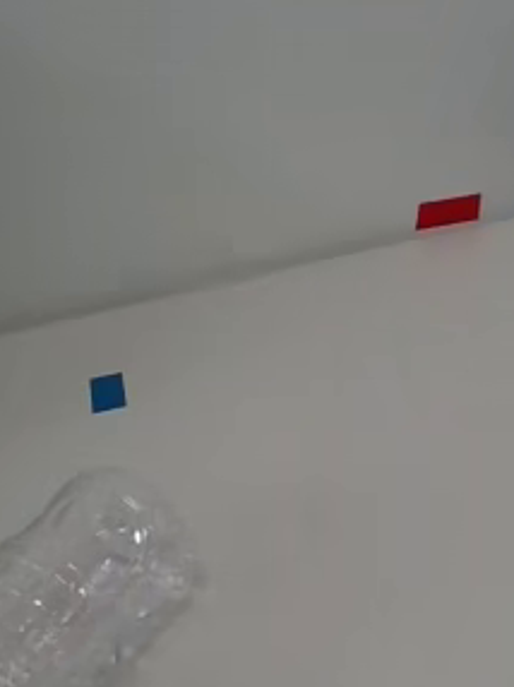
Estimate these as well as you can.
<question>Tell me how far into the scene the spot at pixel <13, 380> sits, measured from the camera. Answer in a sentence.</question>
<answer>The distance from the camera to the spot at pixel <13, 380> is 54.7 centimeters.</answer>
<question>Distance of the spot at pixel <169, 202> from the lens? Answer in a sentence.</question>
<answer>The estimated depth of the spot at pixel <169, 202> from the camera is 59.7 centimeters.</answer>
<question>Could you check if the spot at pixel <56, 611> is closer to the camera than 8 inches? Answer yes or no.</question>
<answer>No.</answer>
